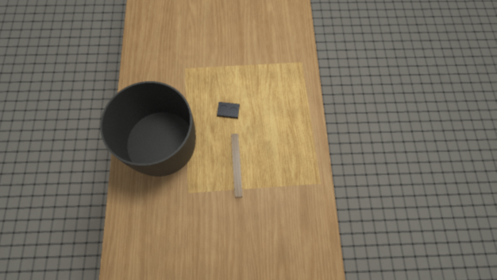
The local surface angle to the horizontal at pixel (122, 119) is 86 deg.
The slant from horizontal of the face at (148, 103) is 85 deg.
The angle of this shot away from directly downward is 19 deg.
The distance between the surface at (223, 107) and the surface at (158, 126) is 20.6 centimetres.
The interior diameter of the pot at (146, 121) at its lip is 21.8 centimetres.
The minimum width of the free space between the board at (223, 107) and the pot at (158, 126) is 8.0 centimetres.
